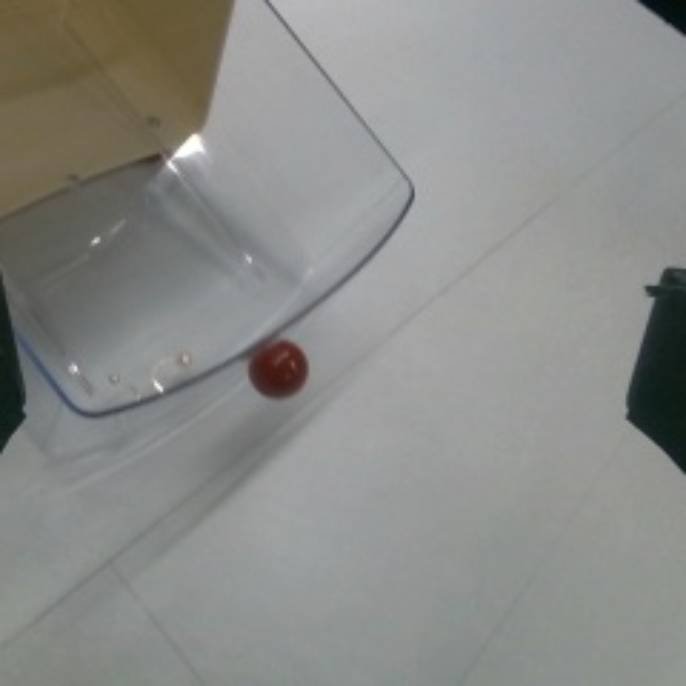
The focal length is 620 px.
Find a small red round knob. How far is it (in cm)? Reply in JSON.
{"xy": [278, 370], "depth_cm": 17.2}
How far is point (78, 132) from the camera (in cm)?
22.2
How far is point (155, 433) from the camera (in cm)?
19.1
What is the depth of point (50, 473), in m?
0.18
